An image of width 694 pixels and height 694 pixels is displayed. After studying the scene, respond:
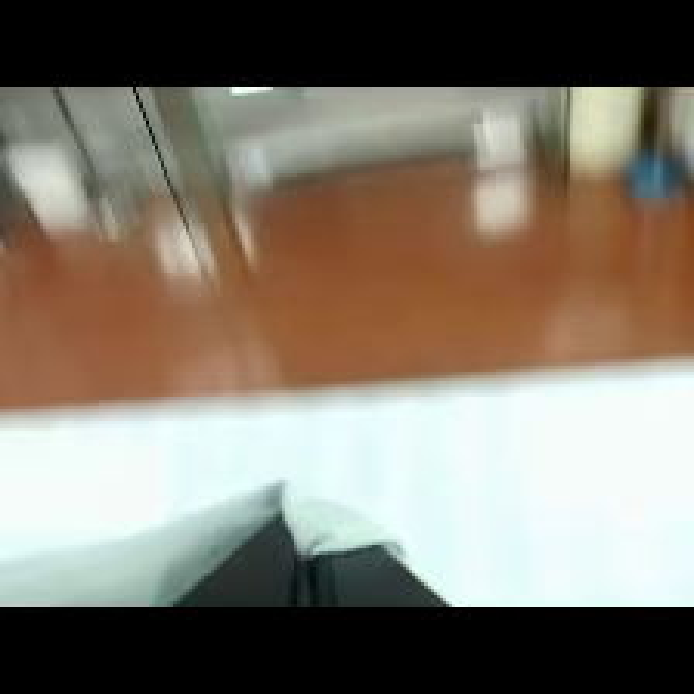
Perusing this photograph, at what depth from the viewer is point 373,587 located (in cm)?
13.9

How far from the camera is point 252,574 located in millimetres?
144

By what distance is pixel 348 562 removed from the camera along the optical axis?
15.2 cm
